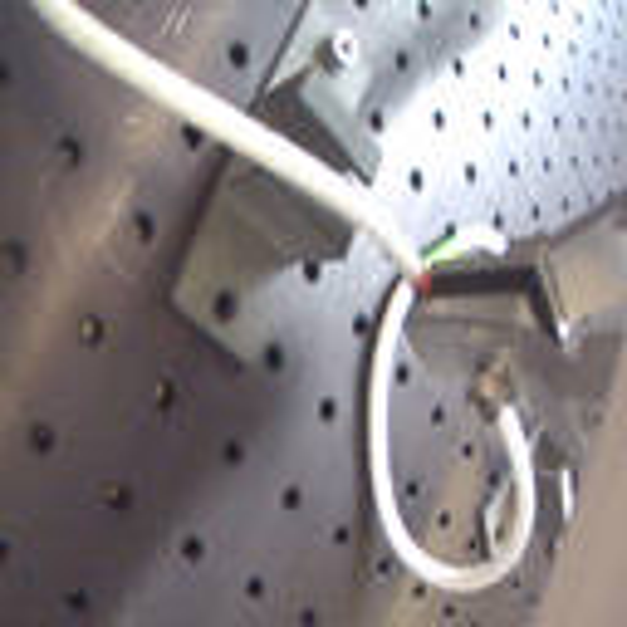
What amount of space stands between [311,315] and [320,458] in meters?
0.035

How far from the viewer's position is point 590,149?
27.9 cm

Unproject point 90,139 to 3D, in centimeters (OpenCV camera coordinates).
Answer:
(-5.8, -3.4, 12.0)

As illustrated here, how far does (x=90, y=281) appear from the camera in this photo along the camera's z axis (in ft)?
0.401

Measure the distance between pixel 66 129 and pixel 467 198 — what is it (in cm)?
15.5

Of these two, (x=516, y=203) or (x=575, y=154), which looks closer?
(x=516, y=203)

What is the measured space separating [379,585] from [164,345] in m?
0.108

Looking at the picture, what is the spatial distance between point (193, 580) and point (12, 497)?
0.182 ft

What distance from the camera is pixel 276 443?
15.6cm

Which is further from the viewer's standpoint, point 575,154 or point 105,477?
point 575,154

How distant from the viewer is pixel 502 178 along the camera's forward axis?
0.221 metres

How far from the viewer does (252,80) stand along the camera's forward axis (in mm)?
147

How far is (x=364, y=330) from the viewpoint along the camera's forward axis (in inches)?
6.96

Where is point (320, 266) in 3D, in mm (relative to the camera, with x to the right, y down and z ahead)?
(1, -12, 165)

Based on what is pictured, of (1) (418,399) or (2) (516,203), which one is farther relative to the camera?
(2) (516,203)

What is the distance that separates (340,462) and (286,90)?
0.092 metres

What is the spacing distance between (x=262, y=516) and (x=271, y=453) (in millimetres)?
15

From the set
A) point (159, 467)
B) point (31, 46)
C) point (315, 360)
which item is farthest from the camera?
point (315, 360)

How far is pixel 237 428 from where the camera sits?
5.85 inches

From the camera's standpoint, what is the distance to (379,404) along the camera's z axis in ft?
0.566

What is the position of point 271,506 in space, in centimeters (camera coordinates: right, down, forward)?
(-1.4, 4.4, 15.6)

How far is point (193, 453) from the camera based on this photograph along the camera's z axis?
0.141 meters

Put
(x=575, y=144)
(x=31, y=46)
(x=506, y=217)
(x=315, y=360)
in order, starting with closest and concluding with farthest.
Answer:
(x=31, y=46)
(x=315, y=360)
(x=506, y=217)
(x=575, y=144)
